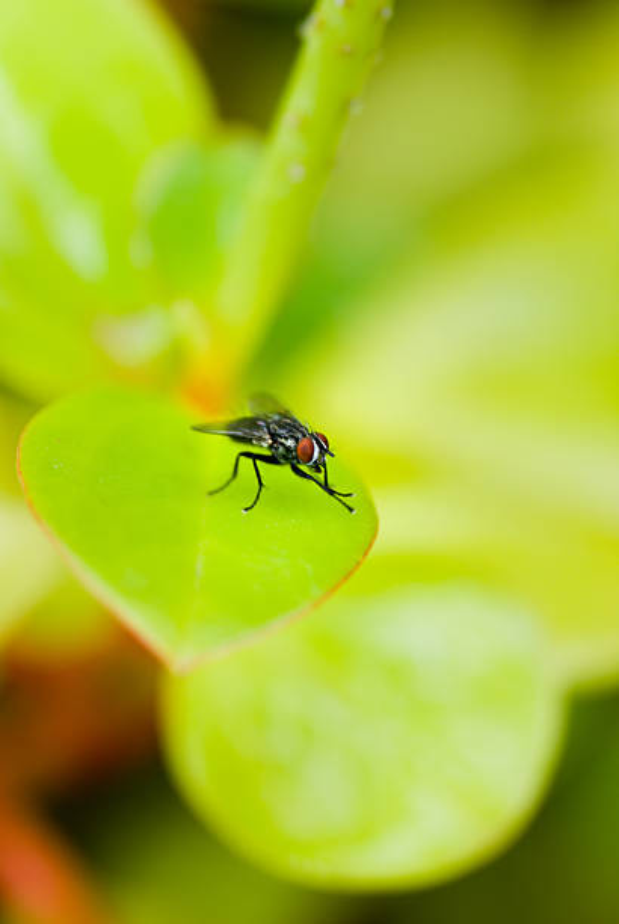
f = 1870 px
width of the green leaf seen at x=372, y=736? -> roughly 2.1 cm
